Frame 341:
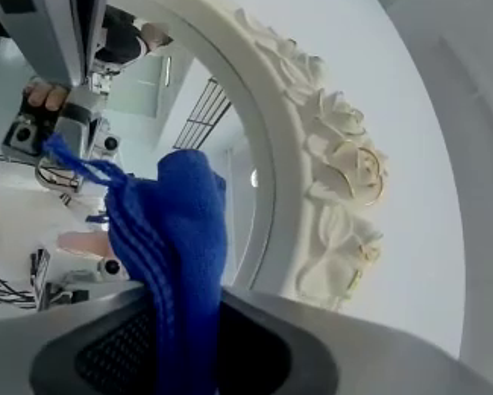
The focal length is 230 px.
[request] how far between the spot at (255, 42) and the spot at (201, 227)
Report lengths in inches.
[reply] It comes to 7in.
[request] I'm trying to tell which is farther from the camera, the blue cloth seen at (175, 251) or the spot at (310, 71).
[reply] The more distant is the spot at (310, 71).
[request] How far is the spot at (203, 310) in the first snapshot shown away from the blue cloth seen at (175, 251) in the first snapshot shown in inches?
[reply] approx 1in
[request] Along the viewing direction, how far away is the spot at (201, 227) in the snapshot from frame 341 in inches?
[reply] Around 4in.
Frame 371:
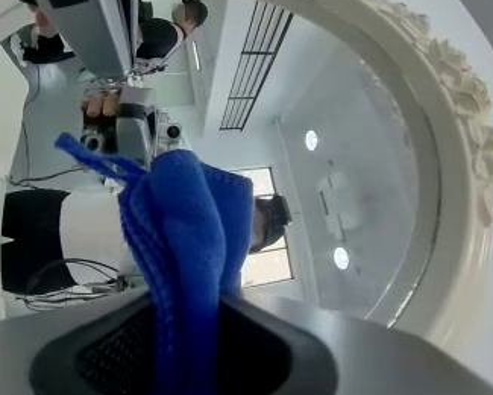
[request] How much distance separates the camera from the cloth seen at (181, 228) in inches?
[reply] Maybe 4in.
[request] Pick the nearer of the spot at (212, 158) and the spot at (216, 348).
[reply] The spot at (216, 348) sits closer.
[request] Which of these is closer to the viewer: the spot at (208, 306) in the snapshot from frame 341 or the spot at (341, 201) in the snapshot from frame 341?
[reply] The spot at (208, 306) in the snapshot from frame 341, it seems.
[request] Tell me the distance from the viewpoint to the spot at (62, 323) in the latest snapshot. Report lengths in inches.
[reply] 2in.
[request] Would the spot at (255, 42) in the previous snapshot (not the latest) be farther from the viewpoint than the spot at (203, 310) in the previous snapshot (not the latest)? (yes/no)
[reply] yes
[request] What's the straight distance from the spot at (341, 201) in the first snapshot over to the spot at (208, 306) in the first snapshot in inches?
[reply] Roughly 4in.
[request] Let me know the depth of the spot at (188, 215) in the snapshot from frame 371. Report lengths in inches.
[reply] It's roughly 4in from the lens.
